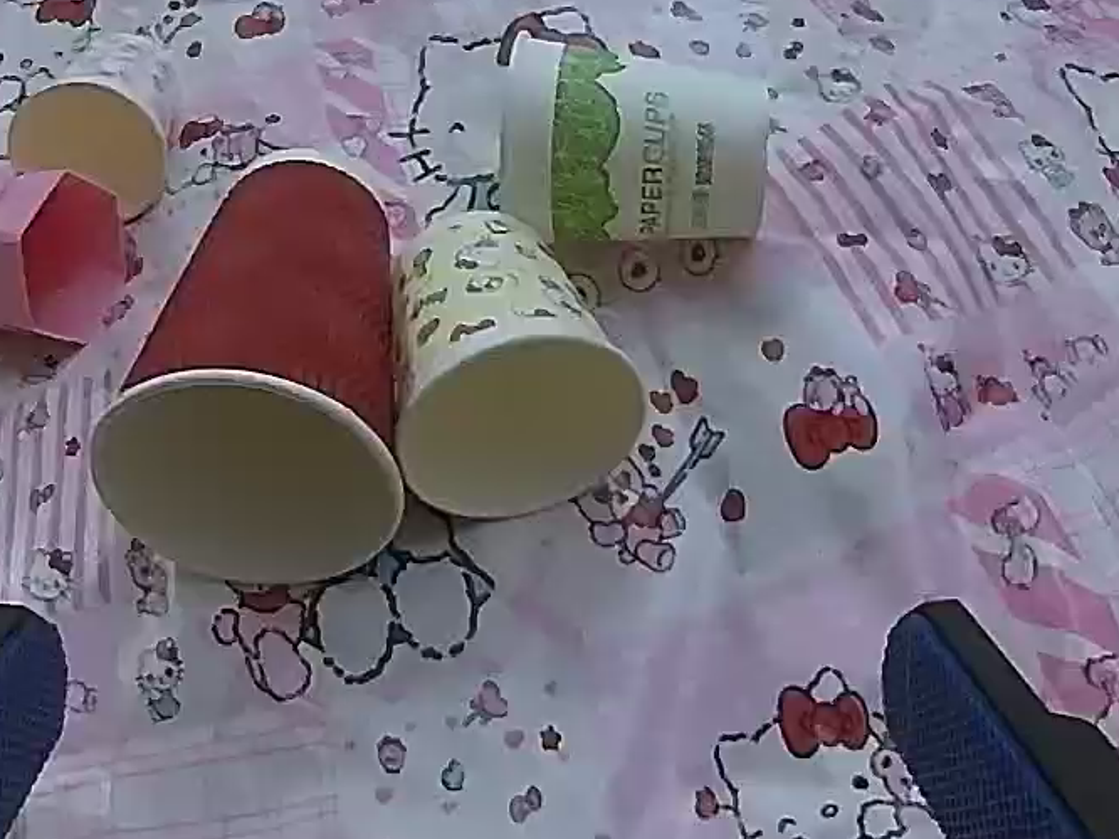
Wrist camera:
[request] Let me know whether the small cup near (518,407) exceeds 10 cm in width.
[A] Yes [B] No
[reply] B
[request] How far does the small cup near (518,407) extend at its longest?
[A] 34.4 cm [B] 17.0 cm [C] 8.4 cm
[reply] C
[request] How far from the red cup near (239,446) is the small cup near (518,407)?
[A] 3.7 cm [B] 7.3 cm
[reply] B
